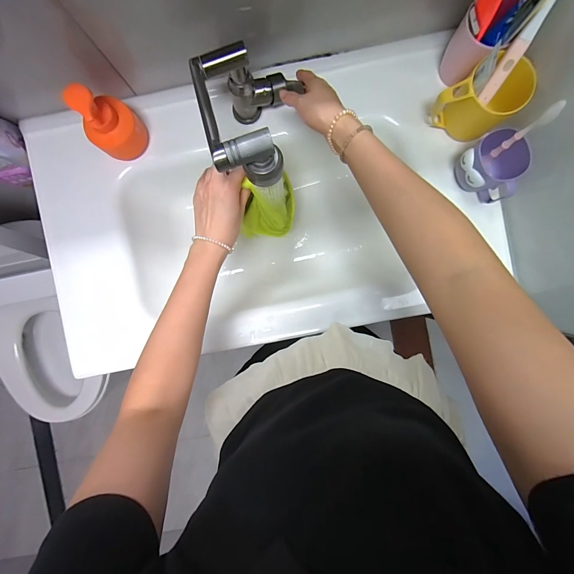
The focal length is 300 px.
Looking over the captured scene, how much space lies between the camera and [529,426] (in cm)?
16.4

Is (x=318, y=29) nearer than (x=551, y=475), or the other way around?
(x=551, y=475)

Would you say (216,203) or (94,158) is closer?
(216,203)

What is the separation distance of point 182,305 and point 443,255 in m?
0.286

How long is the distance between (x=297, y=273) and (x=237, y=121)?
1.057 feet

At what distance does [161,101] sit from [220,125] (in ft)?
0.402

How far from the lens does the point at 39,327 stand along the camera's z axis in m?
1.032

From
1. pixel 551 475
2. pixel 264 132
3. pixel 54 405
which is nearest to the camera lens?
pixel 551 475

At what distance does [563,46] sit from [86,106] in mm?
648

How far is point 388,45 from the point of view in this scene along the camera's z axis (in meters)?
0.517

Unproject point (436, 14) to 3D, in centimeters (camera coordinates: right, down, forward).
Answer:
(24.8, -45.3, 49.1)

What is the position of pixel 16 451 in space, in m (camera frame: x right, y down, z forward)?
(-1.336, 0.814, 1.450)

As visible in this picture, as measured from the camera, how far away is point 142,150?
528mm

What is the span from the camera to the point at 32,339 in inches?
40.17

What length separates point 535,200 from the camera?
51.2 centimetres

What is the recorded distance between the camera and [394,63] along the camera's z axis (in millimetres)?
526

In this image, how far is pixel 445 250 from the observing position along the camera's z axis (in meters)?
0.253

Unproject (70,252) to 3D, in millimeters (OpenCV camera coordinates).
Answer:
(-392, -63, 531)

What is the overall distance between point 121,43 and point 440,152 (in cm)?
57.0

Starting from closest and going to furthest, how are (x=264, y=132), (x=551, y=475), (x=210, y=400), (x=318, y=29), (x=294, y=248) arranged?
1. (x=551, y=475)
2. (x=264, y=132)
3. (x=210, y=400)
4. (x=318, y=29)
5. (x=294, y=248)

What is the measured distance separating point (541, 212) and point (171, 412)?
2.122ft

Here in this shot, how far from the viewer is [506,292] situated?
0.218 m
